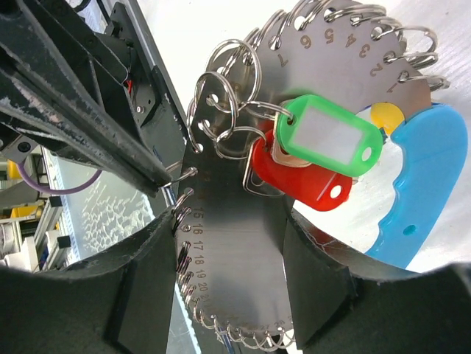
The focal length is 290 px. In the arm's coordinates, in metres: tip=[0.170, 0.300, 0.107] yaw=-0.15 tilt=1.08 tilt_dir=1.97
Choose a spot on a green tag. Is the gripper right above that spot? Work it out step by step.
Green tag: pixel (331, 140)
Where the gripper would land: (321, 196)
Gap right in the image ≈ 0.057 m
Gap up in the image ≈ 0.032 m
Image right, in the arm's axes = (cos(yaw), sin(yaw)) = (cos(-0.15), sin(-0.15)) = (0.989, -0.149)
Image up, in the arm's axes = (-sin(yaw), cos(yaw)) = (0.149, 0.989)
Move = gap right * image right + gap up * image up = 0.057 * (0.989, -0.149) + 0.032 * (0.149, 0.989) = (0.061, 0.023) m
New position = tip + move = (0.170, 0.300) + (0.061, 0.023) = (0.231, 0.323) m
Length of the move = sqrt(0.061^2 + 0.023^2) = 0.065 m
Lined up (within 0.02 m)? 0.065 >= 0.02, so no
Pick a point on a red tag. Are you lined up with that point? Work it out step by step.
Red tag: pixel (309, 188)
Where the gripper would land: (321, 196)
Gap right in the image ≈ 0.046 m (measured parallel to the ground, though from here the point appears left of the landing spot)
Gap up in the image ≈ 0.014 m
Image right, in the arm's axes = (cos(yaw), sin(yaw)) = (cos(-0.15), sin(-0.15)) = (0.989, -0.149)
Image up, in the arm's axes = (-sin(yaw), cos(yaw)) = (0.149, 0.989)
Move = gap right * image right + gap up * image up = 0.046 * (0.989, -0.149) + 0.014 * (0.149, 0.989) = (0.048, 0.007) m
New position = tip + move = (0.170, 0.300) + (0.048, 0.007) = (0.218, 0.307) m
Length of the move = sqrt(0.048^2 + 0.007^2) = 0.049 m
Lined up (within 0.02 m)? 0.049 >= 0.02, so no
